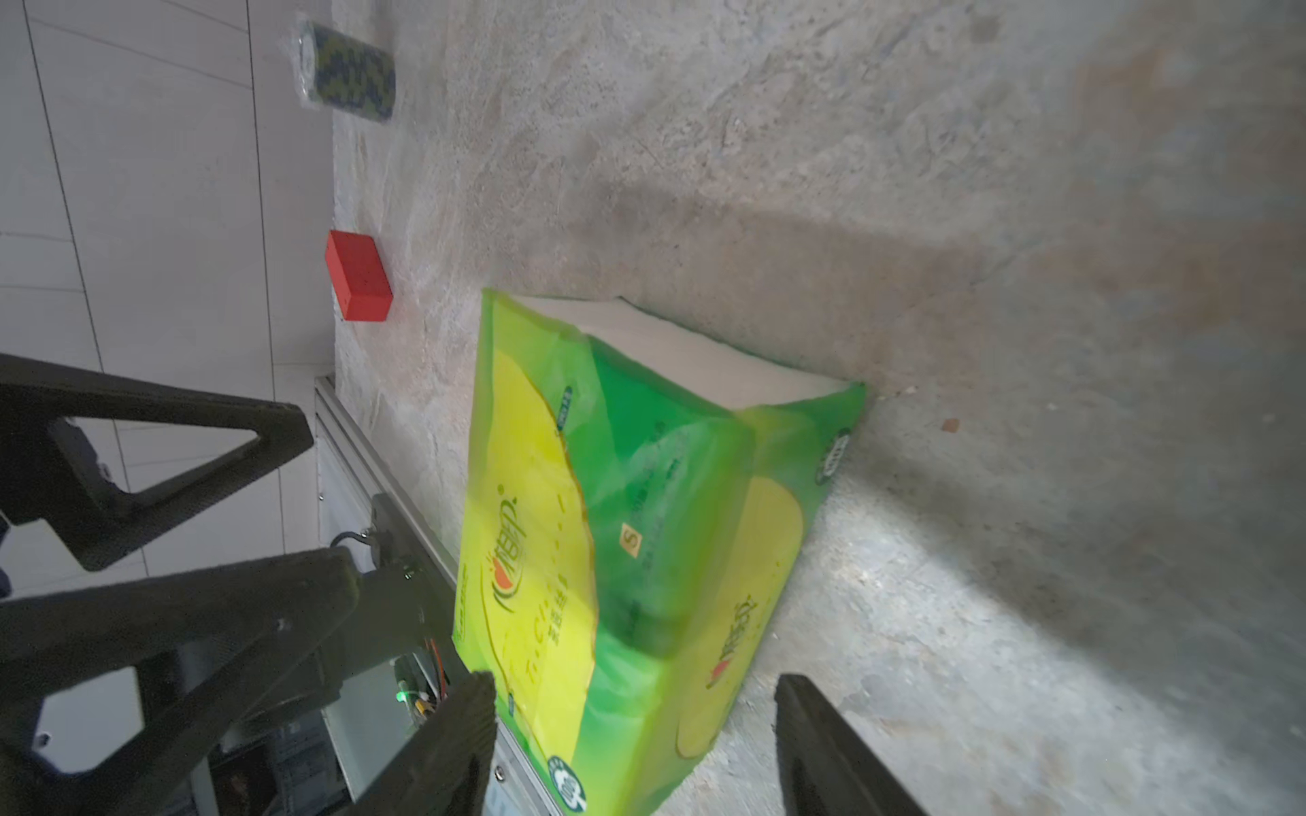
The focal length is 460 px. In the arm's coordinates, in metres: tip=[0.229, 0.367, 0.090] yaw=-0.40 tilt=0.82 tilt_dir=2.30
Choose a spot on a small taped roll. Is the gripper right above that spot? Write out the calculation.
Small taped roll: at (347, 69)
Where the gripper would land: (693, 650)
Offset right in the image: about -0.296 m
Offset up in the image: about 0.235 m
Image right, in the arm's axes = (cos(yaw), sin(yaw)) = (cos(-0.40), sin(-0.40)) = (0.921, -0.389)
Image up, in the arm's axes = (-sin(yaw), cos(yaw)) = (0.389, 0.921)
Move = offset right * image right + offset up * image up = -0.296 * (0.921, -0.389) + 0.235 * (0.389, 0.921) = (-0.181, 0.332) m
New position = tip + move = (0.229, 0.367) + (-0.181, 0.332) = (0.048, 0.699) m
Distance to move = sqrt((-0.181)^2 + 0.332^2) = 0.378 m
Lined up (within 0.02 m)? 0.378 >= 0.02, so no
